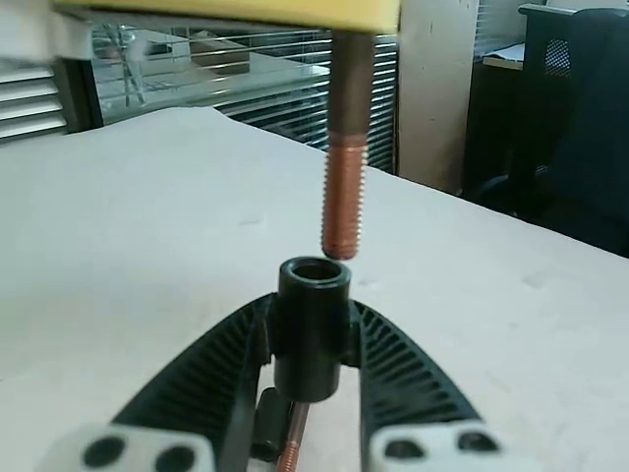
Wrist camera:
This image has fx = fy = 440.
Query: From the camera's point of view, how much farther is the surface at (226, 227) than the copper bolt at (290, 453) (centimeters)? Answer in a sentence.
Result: The additional distance from the camera to the surface at (226, 227), beyond the copper bolt at (290, 453), is 20.1 centimeters.
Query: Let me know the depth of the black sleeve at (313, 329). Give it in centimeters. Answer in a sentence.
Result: The z-distance from the camera to the black sleeve at (313, 329) is 12.5 centimeters.
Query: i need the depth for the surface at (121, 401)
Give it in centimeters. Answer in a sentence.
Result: From where the picture was taken, the surface at (121, 401) is about 25.4 centimeters away.
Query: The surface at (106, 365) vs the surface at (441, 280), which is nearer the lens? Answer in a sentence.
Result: Checking the surface at (106, 365) against the surface at (441, 280), the one with less depth is the surface at (106, 365).
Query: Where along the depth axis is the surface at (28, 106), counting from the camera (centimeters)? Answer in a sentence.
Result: The camera is separated from the surface at (28, 106) by 58.7 centimeters.
